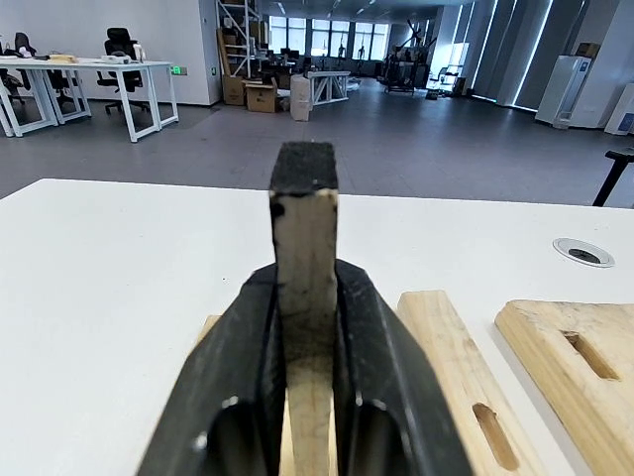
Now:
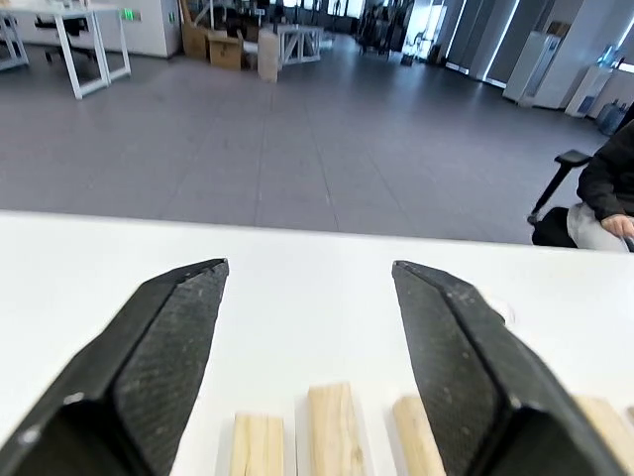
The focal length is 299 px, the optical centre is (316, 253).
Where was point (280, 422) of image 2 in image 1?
hidden
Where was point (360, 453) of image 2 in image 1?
[472, 342]
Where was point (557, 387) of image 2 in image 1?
on the gripper
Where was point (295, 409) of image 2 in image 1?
hidden
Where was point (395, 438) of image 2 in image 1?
[505, 348]
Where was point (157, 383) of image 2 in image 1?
on the gripper
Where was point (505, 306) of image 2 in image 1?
[598, 250]
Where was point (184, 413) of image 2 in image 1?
on the gripper
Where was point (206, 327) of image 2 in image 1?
on the gripper
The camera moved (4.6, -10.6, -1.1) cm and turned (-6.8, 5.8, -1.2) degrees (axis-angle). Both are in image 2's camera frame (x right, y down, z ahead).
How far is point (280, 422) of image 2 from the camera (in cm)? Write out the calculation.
In image 1: hidden, so can't triangulate
Depth ≈ 21.9 cm
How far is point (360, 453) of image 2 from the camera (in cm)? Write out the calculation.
In image 1: (472, 342)
Lens distortion: small
Without the rotation = (472, 342) rotated by (6.8, -5.8, 1.2) degrees = (430, 304)
Disparity in y = 304 − 453 = -149 px
Pixels from centre = 304 − 253 = 51 px
Depth = (focal length × move down − pixels from centre × move ahead) / disparity = (299 × (-10.6) − 51 × (-1.1)) / (-149) = (-3169.4 − (-56.1)) / (-149) = -3113.3 / (-149) = 20.9 cm
